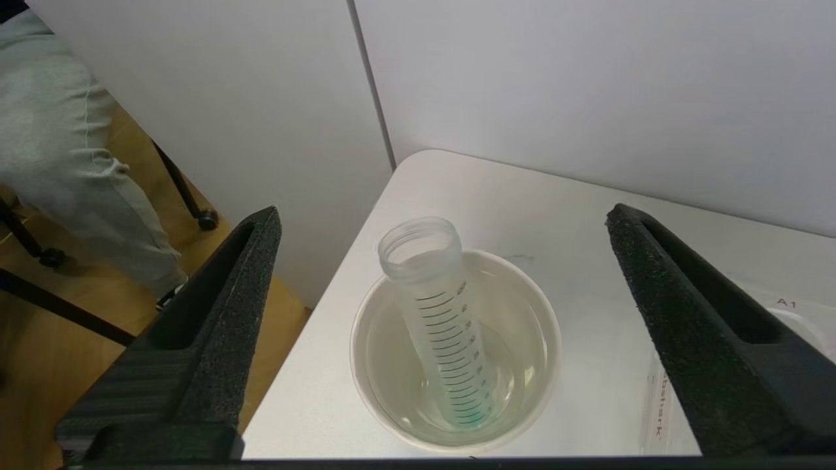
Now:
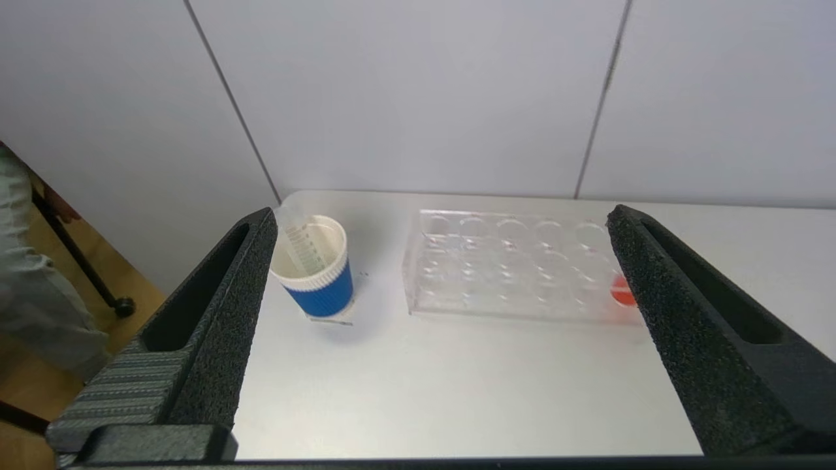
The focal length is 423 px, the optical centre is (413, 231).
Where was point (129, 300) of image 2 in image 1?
[213, 214]
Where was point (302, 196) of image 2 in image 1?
[418, 157]
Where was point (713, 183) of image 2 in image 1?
out of view
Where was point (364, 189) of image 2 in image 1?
[529, 163]
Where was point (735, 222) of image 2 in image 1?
out of view
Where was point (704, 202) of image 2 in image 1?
out of view
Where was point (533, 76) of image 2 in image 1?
out of view
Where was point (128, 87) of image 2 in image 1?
out of view
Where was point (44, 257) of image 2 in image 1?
[116, 162]
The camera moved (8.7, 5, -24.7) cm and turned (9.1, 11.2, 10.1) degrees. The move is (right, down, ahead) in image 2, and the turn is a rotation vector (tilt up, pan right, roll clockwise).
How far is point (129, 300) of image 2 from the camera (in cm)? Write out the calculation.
Same point in image 1: (213, 214)
Lens distortion: small
Without the rotation = (213, 214) rotated by (-9.1, -11.2, -10.1) degrees = (103, 332)
Shift in y = 332 − 300 = 32 px
Pixels from centre = 332 − 231 = 101 px
Depth = (focal length × move down − pixels from centre × move ahead) / shift = (423 × 5 − 101 × (-24.7)) / 32 = (2115 − (-2494.7)) / 32 = 4609.7 / 32 = 144.1 cm
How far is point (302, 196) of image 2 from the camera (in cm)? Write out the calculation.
Same point in image 1: (418, 157)
Lens distortion: small
Without the rotation = (418, 157) rotated by (-9.1, -11.2, -10.1) degrees = (328, 232)
Shift in y = 232 − 196 = 36 px
Pixels from centre = 232 − 231 = 1 px
Depth = (focal length × move down − pixels from centre × move ahead) / shift = (423 × 5 − 1 × (-24.7)) / 36 = (2115 − (-24.7)) / 36 = 2139.7 / 36 = 59.4 cm
